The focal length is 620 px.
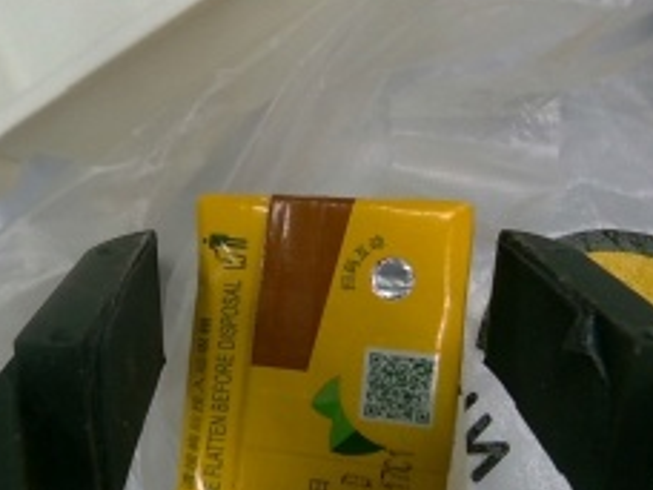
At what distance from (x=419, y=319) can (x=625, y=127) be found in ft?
0.426

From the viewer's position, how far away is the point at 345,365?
8.8 cm

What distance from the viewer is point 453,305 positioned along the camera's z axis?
0.286 ft

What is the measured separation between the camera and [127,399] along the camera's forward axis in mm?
81

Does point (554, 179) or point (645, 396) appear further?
point (554, 179)

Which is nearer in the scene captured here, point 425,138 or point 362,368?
point 362,368

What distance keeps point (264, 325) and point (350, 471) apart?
2.4 centimetres

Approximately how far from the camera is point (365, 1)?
5.86 inches

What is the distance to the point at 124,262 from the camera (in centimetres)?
9.0

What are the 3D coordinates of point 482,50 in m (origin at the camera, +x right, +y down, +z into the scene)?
(0.045, -0.057, 0.186)

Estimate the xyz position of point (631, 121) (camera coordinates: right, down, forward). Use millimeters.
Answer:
(87, -35, 184)

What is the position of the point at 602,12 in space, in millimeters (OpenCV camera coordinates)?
(79, -67, 185)

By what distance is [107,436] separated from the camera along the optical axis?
7.2 cm

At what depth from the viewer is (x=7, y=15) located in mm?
221

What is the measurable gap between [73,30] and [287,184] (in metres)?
0.099

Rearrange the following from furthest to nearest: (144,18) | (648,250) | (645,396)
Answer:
(648,250) > (144,18) > (645,396)

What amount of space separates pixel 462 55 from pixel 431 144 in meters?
0.027

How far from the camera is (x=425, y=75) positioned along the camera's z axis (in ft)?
0.621

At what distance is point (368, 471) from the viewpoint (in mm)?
87

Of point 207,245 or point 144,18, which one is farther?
point 144,18

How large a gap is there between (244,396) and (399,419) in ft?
0.073

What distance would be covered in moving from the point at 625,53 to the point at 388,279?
0.138m

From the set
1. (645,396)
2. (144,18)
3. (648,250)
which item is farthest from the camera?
(648,250)
